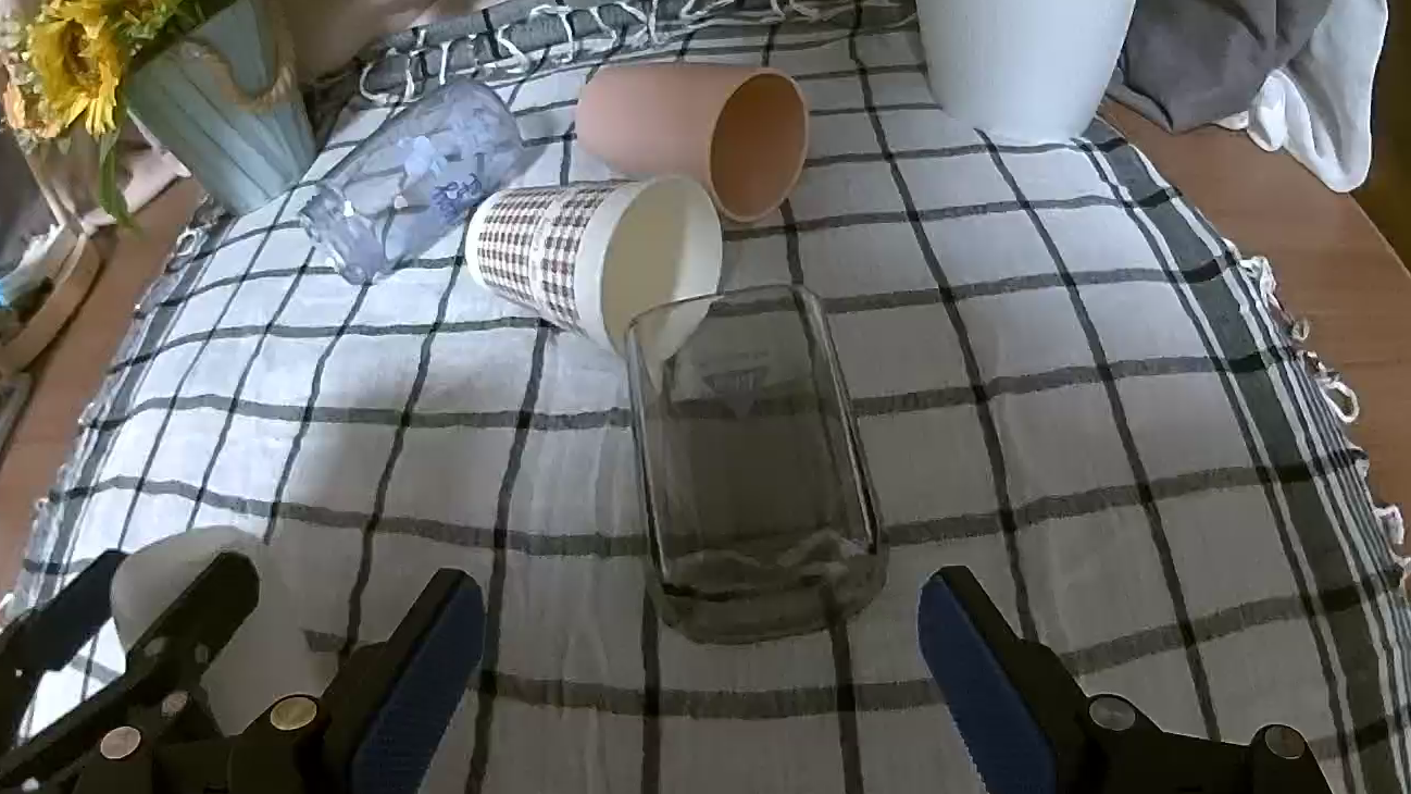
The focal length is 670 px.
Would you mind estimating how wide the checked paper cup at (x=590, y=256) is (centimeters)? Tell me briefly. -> Best guess: 6.0 cm.
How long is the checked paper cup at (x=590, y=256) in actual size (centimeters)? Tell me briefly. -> Looks like 10.3 cm.
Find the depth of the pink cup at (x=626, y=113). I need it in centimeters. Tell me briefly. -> Close to 29.3 cm.
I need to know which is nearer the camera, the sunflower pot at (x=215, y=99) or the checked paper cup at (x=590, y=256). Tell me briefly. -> Closer: the checked paper cup
